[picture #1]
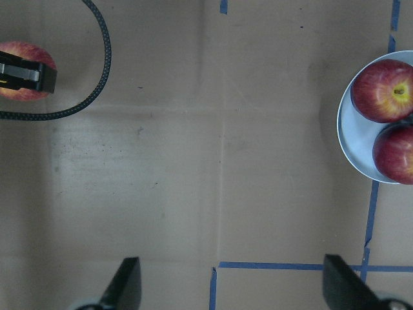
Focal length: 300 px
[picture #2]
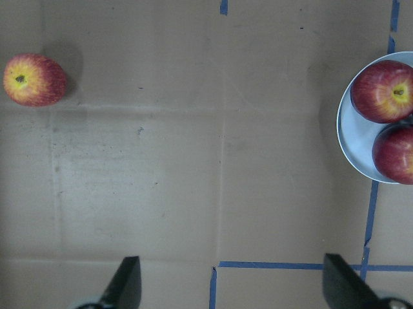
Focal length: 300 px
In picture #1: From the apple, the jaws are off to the left as seen in the photo.
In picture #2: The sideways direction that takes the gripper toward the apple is left.
